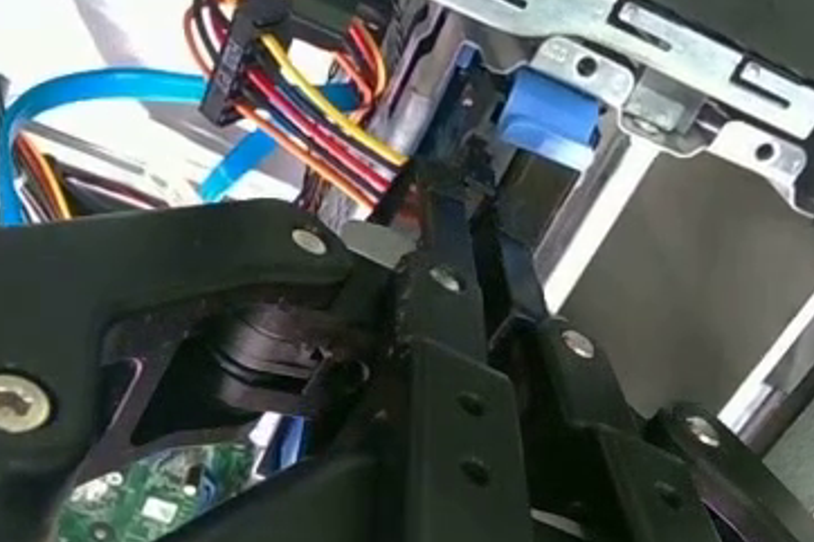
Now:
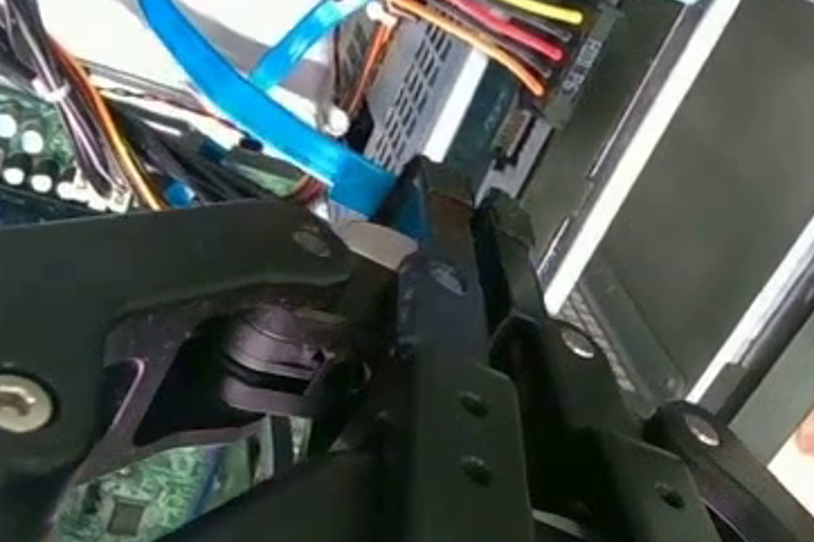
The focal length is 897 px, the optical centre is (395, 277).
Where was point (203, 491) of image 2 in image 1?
out of view
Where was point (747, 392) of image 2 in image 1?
out of view
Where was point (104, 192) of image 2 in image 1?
hidden
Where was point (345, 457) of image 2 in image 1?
on the gripper
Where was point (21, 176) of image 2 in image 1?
hidden
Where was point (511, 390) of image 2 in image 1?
on the gripper
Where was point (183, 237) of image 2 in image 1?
on the gripper
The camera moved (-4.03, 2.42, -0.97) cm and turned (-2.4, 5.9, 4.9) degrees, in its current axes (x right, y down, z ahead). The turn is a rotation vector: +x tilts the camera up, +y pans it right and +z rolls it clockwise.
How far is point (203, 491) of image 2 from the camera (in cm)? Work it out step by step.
In image 1: out of view, so can't triangulate
Depth by eye ≈ 39.7 cm
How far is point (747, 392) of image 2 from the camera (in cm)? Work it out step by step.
In image 1: out of view, so can't triangulate
Depth by eye ≈ 20.2 cm
